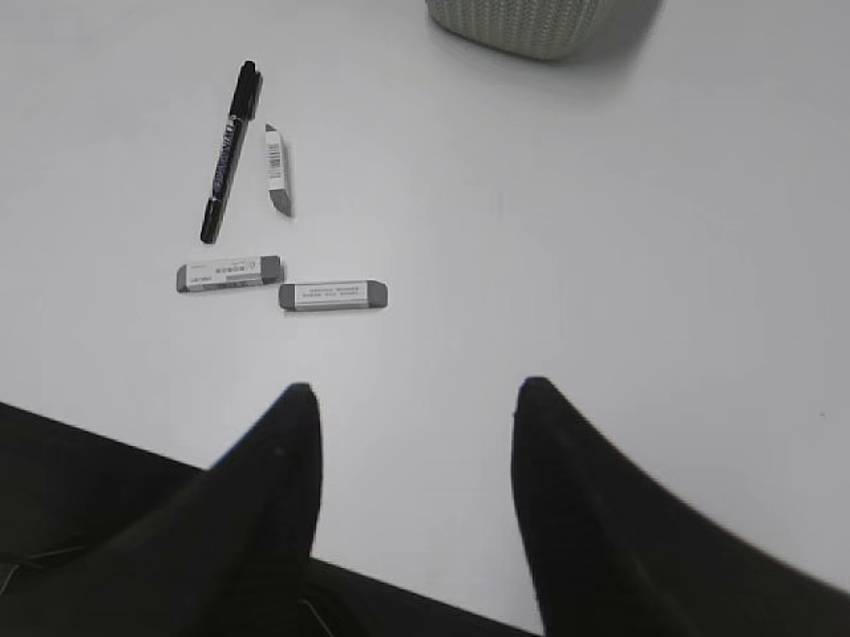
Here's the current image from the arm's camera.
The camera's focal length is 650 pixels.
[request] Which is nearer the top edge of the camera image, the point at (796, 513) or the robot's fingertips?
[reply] The robot's fingertips.
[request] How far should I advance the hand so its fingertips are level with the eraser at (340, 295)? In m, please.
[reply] 0.258 m.
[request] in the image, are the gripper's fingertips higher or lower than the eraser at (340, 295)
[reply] Lower.
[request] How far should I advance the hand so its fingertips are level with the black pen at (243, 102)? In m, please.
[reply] 0.362 m.
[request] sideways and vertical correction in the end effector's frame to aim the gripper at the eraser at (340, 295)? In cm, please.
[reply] Left 4.4 cm; down 9.0 cm.
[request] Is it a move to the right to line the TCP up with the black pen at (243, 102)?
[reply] No.
